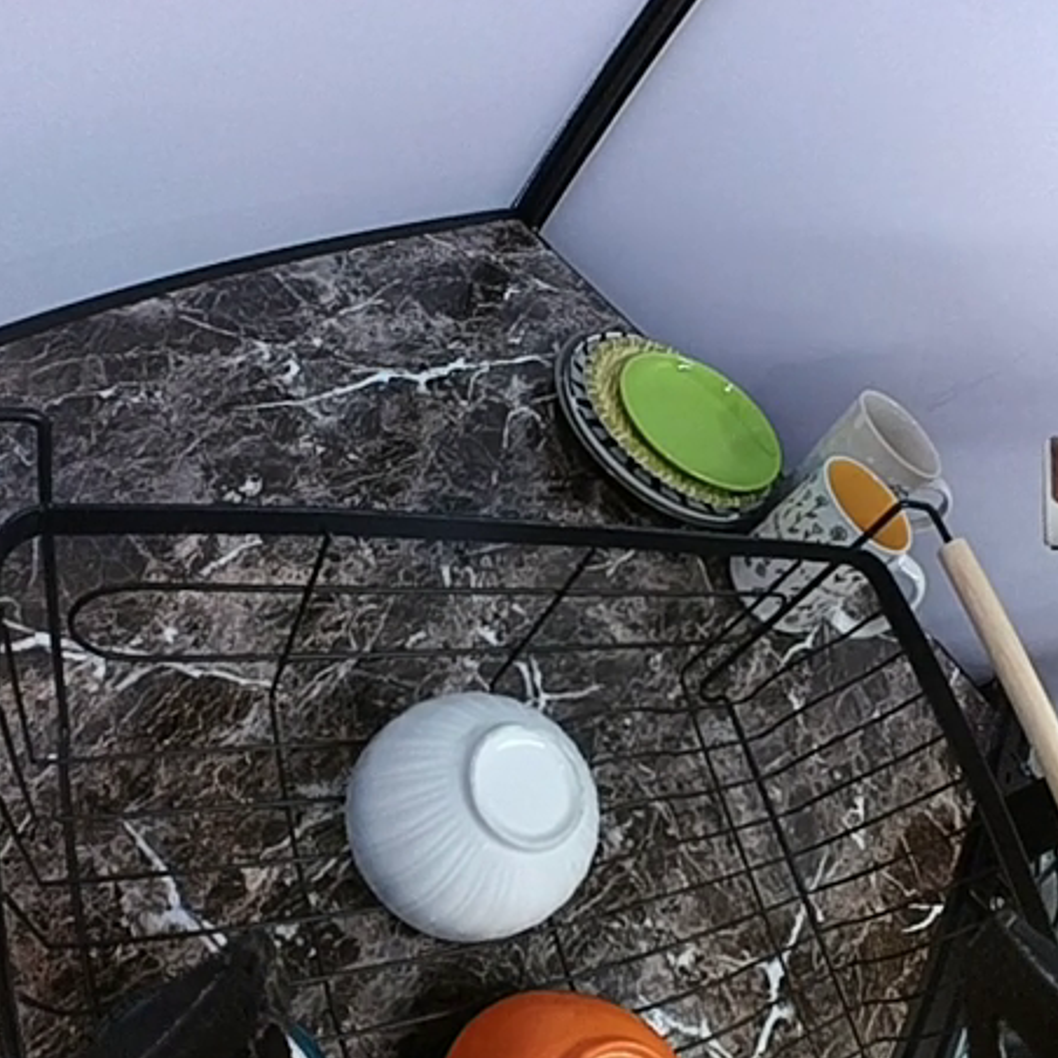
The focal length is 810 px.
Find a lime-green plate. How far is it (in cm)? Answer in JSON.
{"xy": [684, 408], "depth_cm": 64.8}
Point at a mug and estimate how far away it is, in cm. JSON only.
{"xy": [834, 504], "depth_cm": 53.0}
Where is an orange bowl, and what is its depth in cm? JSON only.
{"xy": [548, 1052], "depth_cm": 27.1}
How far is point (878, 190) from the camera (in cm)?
65.9
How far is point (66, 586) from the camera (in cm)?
33.5
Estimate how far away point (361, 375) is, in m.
0.529
